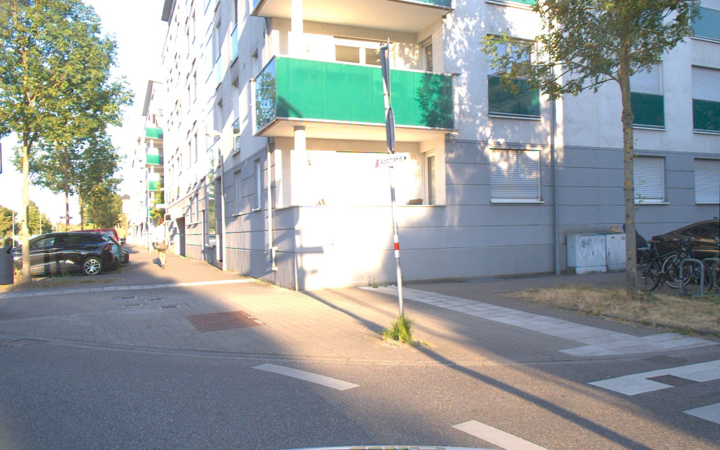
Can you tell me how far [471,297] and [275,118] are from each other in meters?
5.38

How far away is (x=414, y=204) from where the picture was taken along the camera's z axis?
14441 millimetres

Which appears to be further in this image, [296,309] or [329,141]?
[329,141]

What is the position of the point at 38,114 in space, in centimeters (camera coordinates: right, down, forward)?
(-864, -268, 1594)

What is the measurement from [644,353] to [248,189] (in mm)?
13278

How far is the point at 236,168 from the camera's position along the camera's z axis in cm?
1974

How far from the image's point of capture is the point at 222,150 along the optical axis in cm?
2064

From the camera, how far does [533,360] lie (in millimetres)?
6745

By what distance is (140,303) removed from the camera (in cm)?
1234

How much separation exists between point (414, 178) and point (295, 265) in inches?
175

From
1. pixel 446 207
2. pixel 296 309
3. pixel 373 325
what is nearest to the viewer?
pixel 373 325

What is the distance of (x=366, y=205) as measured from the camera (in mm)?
13849

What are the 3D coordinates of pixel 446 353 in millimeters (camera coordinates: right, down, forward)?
(946, 1485, 7125)

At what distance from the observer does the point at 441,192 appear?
15217mm

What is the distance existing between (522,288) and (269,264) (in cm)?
655

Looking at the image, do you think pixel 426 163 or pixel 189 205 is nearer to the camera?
pixel 426 163

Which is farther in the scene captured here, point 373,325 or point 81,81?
point 81,81

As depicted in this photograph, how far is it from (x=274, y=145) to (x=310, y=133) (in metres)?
1.08

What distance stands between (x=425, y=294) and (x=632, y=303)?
12.6 ft

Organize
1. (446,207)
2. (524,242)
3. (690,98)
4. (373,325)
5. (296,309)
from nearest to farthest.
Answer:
(373,325), (296,309), (446,207), (524,242), (690,98)

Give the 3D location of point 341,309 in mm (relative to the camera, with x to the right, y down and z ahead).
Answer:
(-411, 1443, 10355)

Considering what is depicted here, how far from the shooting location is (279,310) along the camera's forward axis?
34.4 feet

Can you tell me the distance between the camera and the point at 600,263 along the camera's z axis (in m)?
16.6
